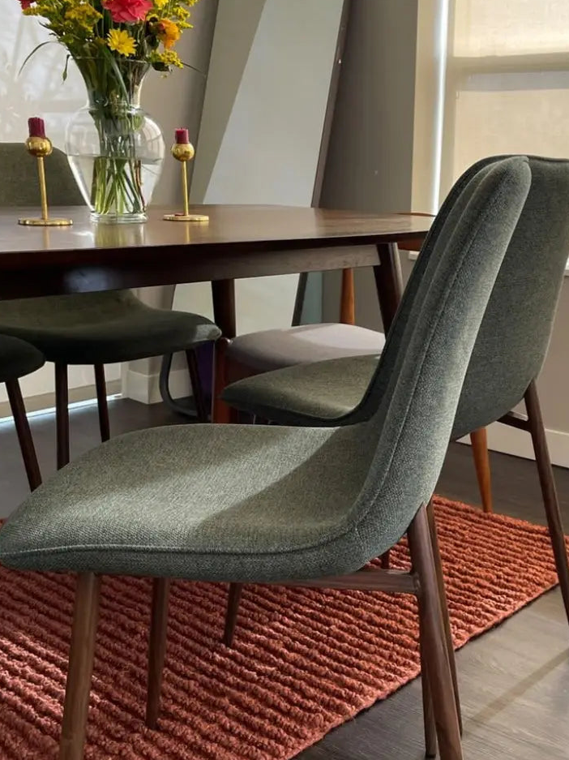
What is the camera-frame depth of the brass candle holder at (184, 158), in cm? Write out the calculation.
Edges: (186, 128), (175, 222)
Actual size parallel to the image plane ≈ 16.9 cm
Size in pixels = √((186 − 175)² + (222 − 128)²) = 95 px
Focal length ≈ 930 px
Distance from the camera = focal length × actual size ÷ size in pixels = 930 × 16.9 ÷ 95 = 165.4 cm
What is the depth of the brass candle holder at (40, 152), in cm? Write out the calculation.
Edges: (42, 118), (39, 226)
Actual size parallel to the image plane ≈ 16.9 cm
Size in pixels = √((42 − 39)² + (226 − 118)²) = 108 px
Distance from the camera = focal length × actual size ÷ size in pixels = 930 × 16.9 ÷ 108 = 145.5 cm
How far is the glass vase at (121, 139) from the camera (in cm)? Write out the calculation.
Edges: (114, 58), (114, 222)
Actual size parallel to the image plane ≈ 27.5 cm
Size in pixels = 222 − 58 = 164 px
Distance from the camera = focal length × actual size ÷ size in pixels = 930 × 27.5 ÷ 164 = 155.9 cm
